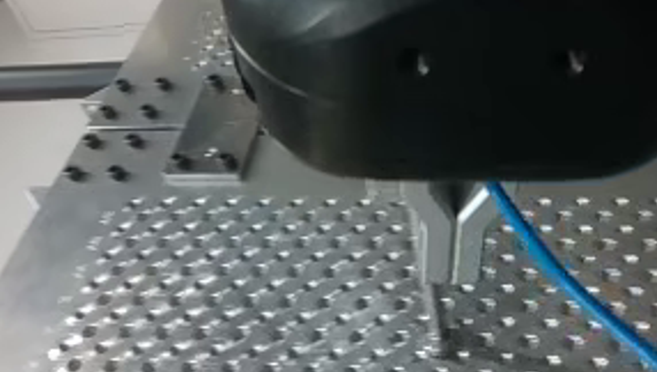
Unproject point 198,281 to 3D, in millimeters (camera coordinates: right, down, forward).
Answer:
(-69, 51, 380)

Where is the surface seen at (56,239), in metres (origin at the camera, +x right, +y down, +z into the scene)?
(-0.158, 0.032, 0.426)

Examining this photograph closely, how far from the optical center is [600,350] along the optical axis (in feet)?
0.990

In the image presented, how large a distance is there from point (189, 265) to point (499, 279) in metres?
0.169

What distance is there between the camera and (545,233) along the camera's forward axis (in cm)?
35.8

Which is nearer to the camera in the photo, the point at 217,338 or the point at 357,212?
the point at 217,338

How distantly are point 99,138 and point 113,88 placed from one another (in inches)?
2.20

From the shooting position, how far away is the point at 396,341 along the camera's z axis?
1.087 ft

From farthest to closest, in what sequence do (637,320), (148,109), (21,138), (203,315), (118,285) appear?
(21,138), (148,109), (118,285), (203,315), (637,320)

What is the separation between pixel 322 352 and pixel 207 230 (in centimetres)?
11.3

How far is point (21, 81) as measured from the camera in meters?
0.622

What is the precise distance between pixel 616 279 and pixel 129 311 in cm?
25.0

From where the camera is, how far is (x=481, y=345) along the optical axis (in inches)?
12.56

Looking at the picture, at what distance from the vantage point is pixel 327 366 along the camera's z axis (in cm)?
32.6

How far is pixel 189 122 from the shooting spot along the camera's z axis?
0.474 meters

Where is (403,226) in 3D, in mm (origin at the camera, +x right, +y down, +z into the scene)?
(41, 22, 380)

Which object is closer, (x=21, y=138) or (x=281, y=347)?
(x=281, y=347)

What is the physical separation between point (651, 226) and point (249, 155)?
0.241 metres

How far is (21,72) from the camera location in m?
0.625

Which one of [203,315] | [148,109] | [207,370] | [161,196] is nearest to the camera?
[207,370]

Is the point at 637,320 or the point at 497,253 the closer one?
the point at 637,320

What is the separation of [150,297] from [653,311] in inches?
10.04

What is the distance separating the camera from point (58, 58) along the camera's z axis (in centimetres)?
193.2
